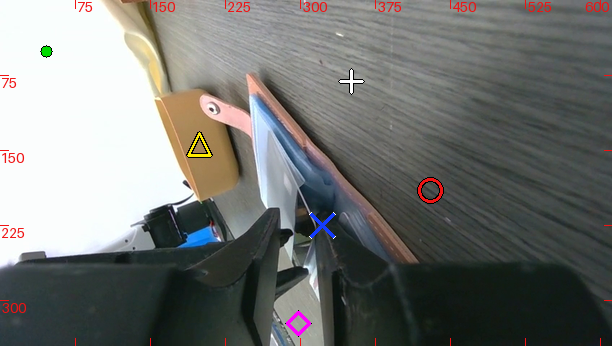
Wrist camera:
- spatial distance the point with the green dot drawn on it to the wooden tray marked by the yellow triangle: 64 cm
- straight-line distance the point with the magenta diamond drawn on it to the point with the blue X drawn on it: 23 cm
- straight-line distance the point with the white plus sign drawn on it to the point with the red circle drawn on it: 4 cm
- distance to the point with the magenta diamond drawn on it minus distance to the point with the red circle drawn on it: 22 cm
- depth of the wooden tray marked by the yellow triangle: 25 cm
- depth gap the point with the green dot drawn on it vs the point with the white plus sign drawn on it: 54 cm
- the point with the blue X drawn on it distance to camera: 12 cm
